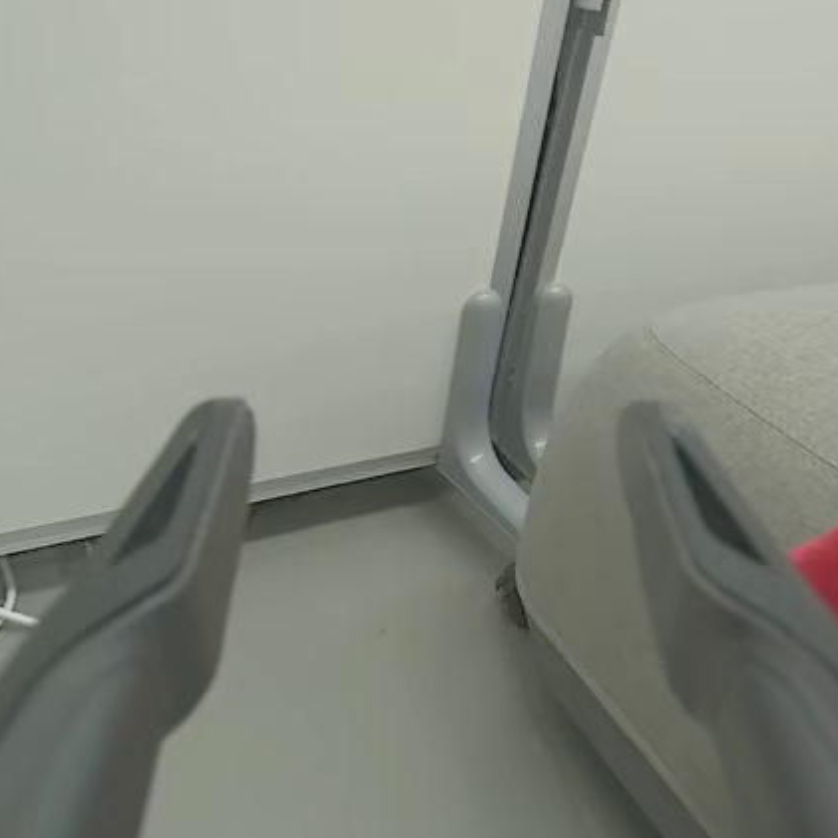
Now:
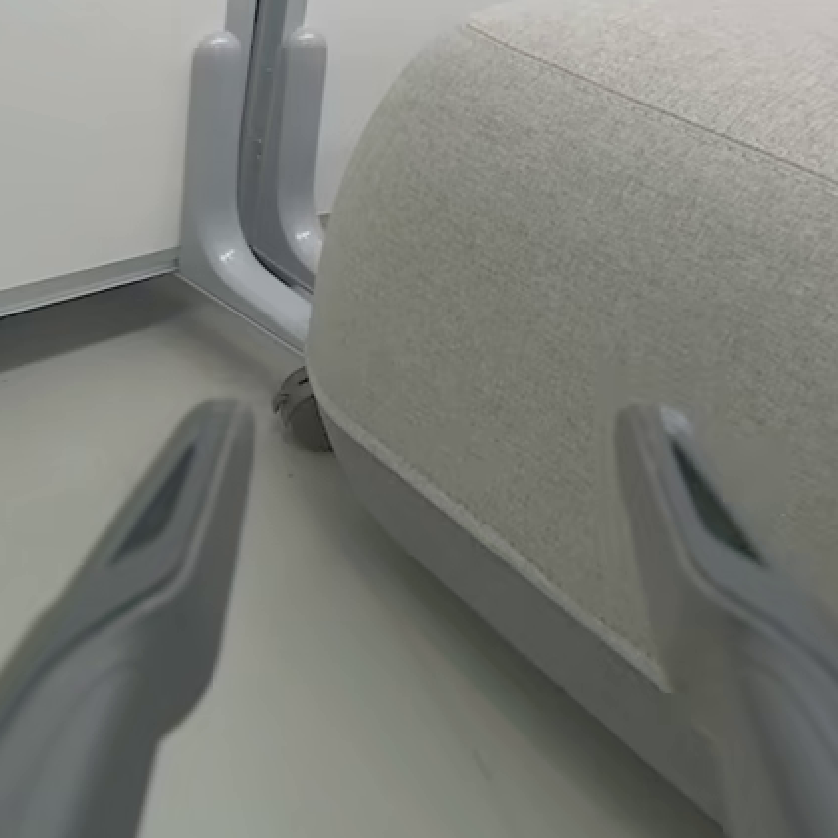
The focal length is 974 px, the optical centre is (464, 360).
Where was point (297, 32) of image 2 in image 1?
[548, 287]
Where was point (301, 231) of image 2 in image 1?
[539, 441]
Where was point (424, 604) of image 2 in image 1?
[591, 774]
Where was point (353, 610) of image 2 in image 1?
[531, 767]
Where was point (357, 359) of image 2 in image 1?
[547, 568]
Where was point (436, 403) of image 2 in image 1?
[598, 614]
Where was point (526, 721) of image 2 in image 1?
out of view
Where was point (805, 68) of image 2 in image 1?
out of view
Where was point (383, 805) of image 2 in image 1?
out of view
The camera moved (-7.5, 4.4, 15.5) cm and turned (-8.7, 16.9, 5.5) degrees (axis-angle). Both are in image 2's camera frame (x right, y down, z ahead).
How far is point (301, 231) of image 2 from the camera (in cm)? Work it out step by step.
Match in image 1: (539, 441)
Lens distortion: small
Without the rotation = (539, 441) rotated by (8.7, -16.9, -5.5) degrees = (248, 298)
Parallax in y = 298 - 231 = 67 px
Pixels from centre = 298 - 360 = -62 px
Depth = (focal length * move down - pixels from centre * move ahead) / parallax = (974 * 4.4 - (-62) * 15.5) / 67 = (4285.6 - (-961)) / 67 = 5246.6 / 67 = 78.3 cm
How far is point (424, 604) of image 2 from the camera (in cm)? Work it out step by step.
Match in image 1: (591, 774)
Lens distortion: small
Without the rotation = (591, 774) rotated by (8.7, -16.9, -5.5) degrees = (333, 609)
Parallax in x = 333 - 424 = -91 px
Pixels from centre = 333 - 464 = -131 px
Depth = (focal length * move right - pixels from centre * move ahead) / parallax = (974 * (-7.5) - (-131) * 15.5) / (-91) = (-7305 - (-2030.5)) / (-91) = -5274.5 / (-91) = 58.0 cm
